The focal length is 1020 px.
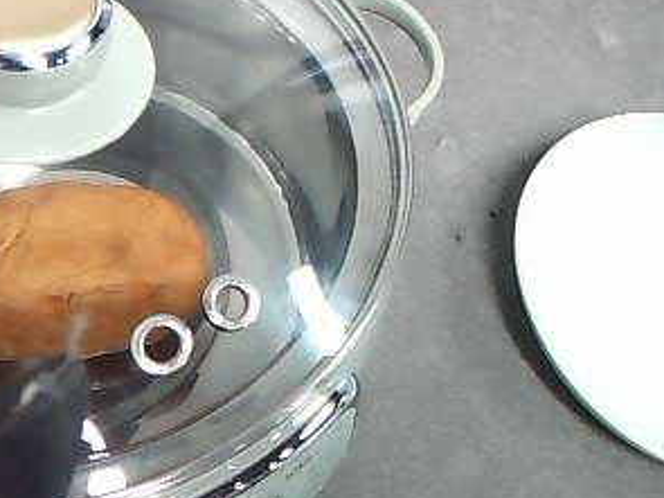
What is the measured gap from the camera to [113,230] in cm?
36.6

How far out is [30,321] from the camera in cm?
35.6

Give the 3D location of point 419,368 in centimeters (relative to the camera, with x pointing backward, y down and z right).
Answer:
(-47.1, 5.4, 4.0)

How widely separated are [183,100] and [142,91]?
153 mm

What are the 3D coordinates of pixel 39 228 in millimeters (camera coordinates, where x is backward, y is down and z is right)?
(-362, -8, -97)

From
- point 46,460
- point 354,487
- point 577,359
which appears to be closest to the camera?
point 46,460

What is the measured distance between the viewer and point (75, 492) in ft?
0.396

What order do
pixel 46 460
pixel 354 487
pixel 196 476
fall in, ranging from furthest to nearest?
1. pixel 354 487
2. pixel 196 476
3. pixel 46 460

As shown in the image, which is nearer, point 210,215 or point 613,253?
point 210,215

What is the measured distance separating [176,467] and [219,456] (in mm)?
12

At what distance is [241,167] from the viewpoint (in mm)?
459

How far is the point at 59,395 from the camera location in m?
0.120

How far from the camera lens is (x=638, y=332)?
496 millimetres

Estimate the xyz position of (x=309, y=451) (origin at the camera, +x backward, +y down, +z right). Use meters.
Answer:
(-0.328, 0.062, -0.006)

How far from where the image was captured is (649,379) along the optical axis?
48.3cm

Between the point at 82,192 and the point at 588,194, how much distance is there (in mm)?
271

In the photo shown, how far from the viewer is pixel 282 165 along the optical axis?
44.8cm

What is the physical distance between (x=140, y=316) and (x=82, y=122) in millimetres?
89

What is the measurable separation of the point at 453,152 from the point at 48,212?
9.36 inches

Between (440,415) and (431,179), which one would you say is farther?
(431,179)

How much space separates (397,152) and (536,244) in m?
0.169

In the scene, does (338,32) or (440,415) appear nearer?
(338,32)

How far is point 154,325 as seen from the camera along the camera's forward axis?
28.9 centimetres
